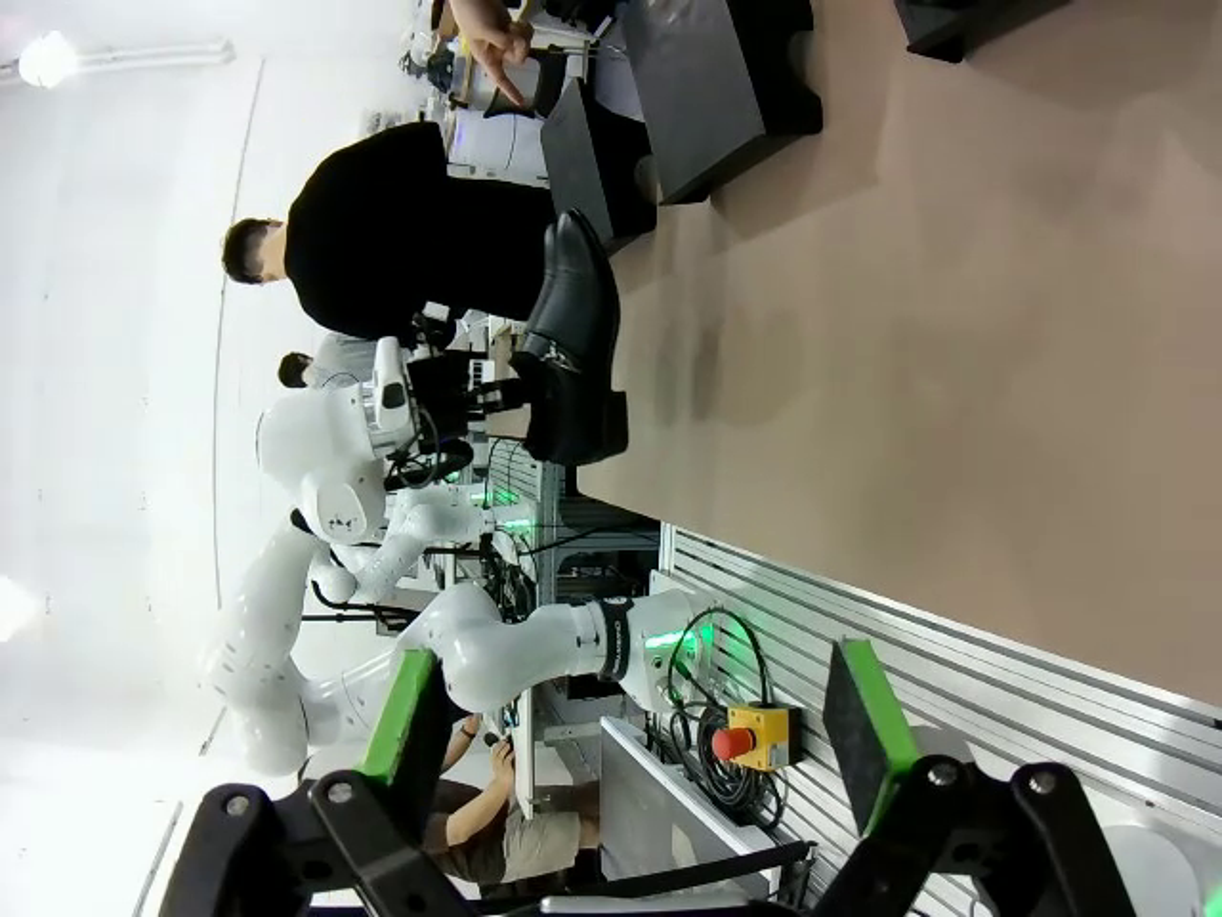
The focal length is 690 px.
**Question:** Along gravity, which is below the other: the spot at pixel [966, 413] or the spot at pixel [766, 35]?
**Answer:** spot at pixel [966, 413]

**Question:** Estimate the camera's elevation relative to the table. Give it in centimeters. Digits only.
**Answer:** 35.2

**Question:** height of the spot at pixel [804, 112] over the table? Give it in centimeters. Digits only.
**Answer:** 1.5

